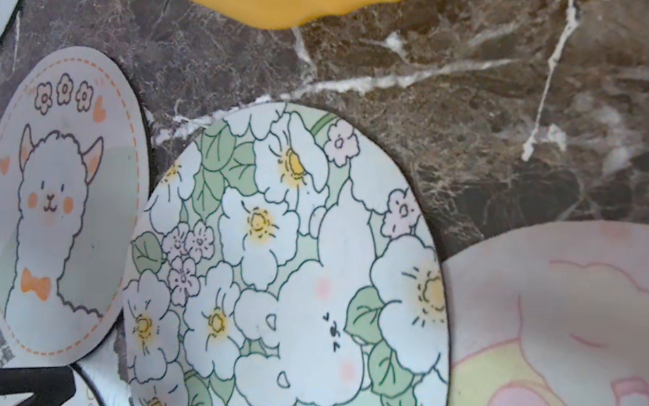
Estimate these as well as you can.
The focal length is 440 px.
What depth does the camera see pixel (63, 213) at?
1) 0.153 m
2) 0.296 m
2) 0.296 m
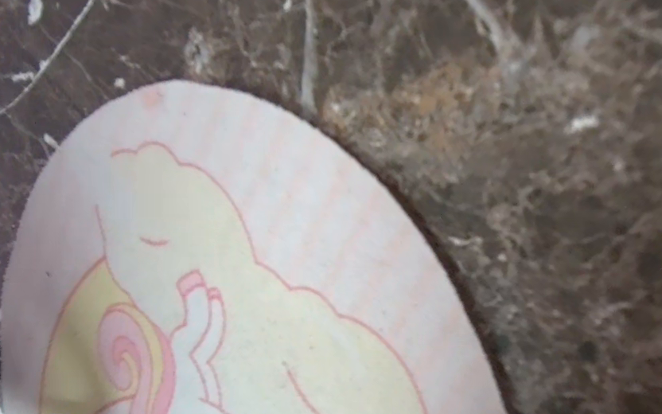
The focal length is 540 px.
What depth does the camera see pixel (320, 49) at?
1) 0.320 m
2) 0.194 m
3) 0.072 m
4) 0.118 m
4) 0.118 m
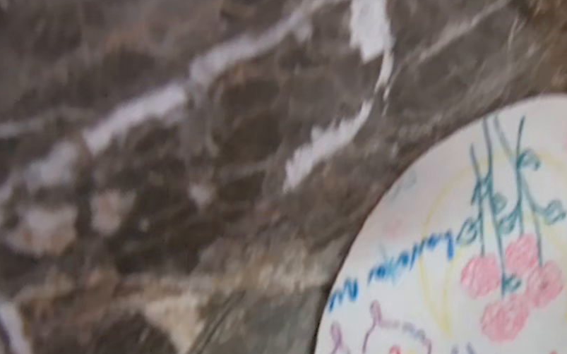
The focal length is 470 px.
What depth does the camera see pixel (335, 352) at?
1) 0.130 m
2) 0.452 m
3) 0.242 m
1) 0.130 m
